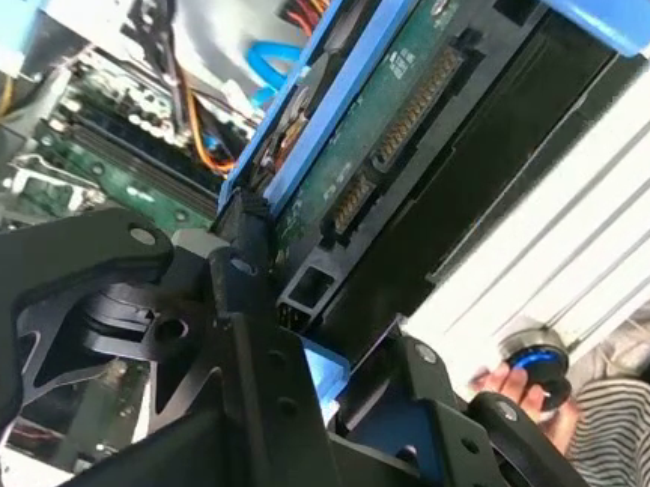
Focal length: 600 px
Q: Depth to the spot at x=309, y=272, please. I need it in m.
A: Roughly 0.125 meters from the viewpoint.
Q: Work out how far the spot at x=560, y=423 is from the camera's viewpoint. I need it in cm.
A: It's 60.0 centimeters away.
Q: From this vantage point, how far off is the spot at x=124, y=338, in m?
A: I'd estimate 0.103 meters.
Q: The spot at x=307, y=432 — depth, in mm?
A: Depth: 78 millimeters.
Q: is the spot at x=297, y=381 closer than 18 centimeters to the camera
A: yes
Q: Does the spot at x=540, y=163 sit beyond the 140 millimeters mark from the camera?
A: no
